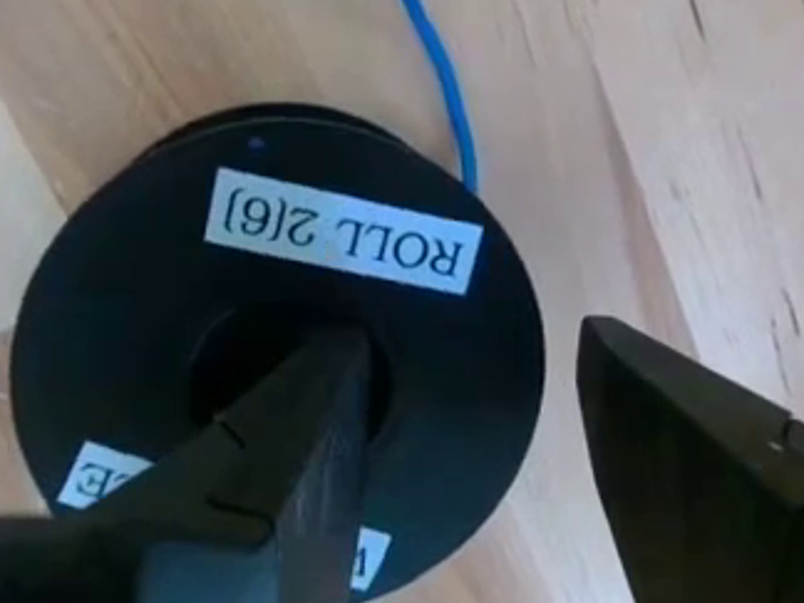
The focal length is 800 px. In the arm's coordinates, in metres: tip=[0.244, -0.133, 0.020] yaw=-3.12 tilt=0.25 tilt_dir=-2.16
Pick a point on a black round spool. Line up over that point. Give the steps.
Black round spool: pixel (160, 308)
Where the gripper would land: (479, 358)
Offset right in the image: about -0.041 m
Offset up in the image: about 0.010 m
Image right, in the arm's axes = (cos(yaw), sin(yaw)) = (cos(-3.12), sin(-3.12)) = (-1.000, -0.022)
Image up, in the arm's axes = (-sin(yaw), cos(yaw)) = (0.022, -1.000)
Move = offset right * image right + offset up * image up = -0.041 * (-1.000, -0.022) + 0.010 * (0.022, -1.000) = (0.041, -0.009) m
New position = tip + move = (0.244, -0.133) + (0.041, -0.009) = (0.285, -0.142) m
Length of the move = sqrt(0.041^2 + (-0.009)^2) = 0.042 m
Lined up before the move (within 0.02 m)? 0.042 >= 0.02, so no
